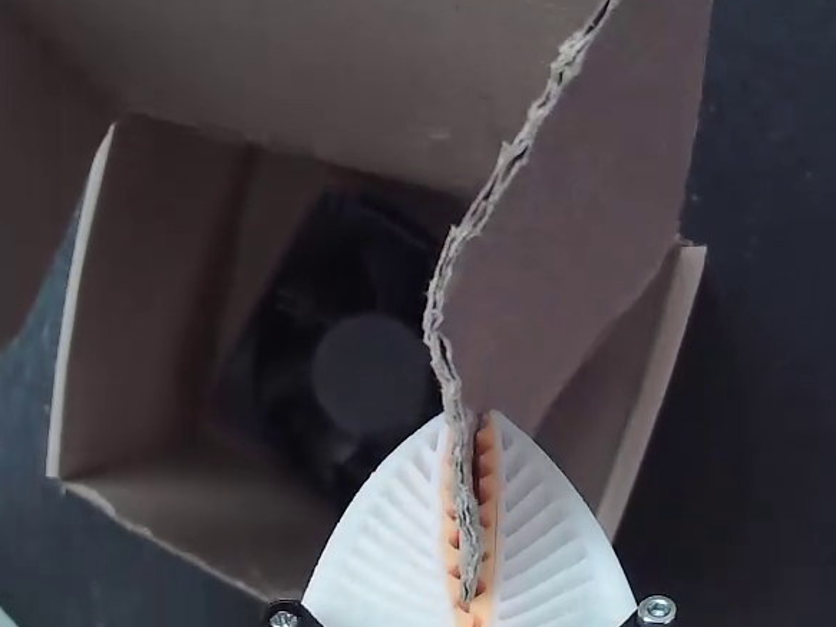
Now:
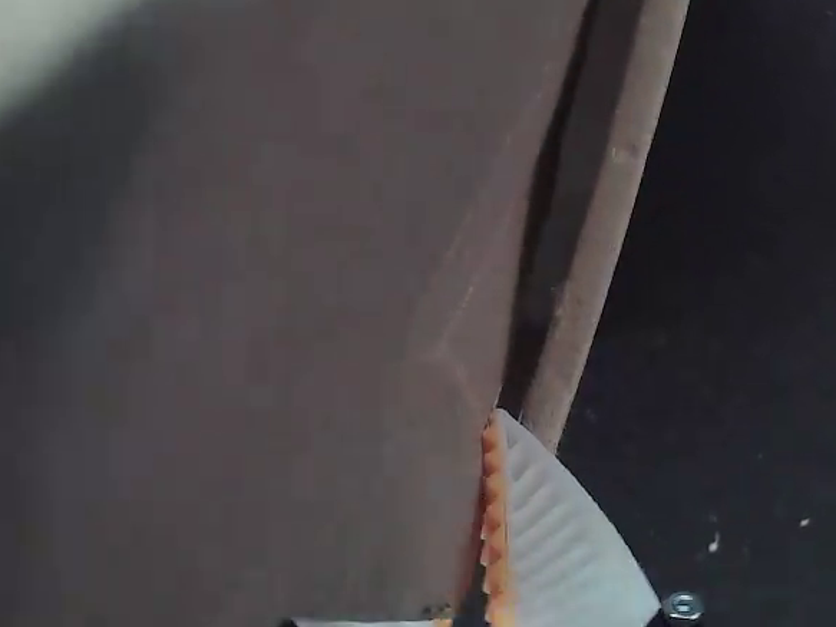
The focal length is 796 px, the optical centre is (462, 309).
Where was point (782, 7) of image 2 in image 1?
[740, 368]
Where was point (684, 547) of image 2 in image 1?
out of view
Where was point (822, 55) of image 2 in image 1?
[763, 403]
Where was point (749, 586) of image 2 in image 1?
out of view
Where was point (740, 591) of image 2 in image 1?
out of view
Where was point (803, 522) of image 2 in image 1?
out of view
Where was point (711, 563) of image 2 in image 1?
out of view
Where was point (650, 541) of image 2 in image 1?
out of view
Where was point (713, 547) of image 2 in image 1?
out of view
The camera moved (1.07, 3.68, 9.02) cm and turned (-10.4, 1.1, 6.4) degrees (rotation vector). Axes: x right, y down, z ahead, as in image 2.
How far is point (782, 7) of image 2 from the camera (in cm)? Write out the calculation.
In image 1: (740, 368)
Lens distortion: too large to triangulate
Depth ≈ 16.5 cm
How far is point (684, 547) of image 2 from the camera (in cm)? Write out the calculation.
In image 1: out of view, so can't triangulate
Depth ≈ 20.3 cm
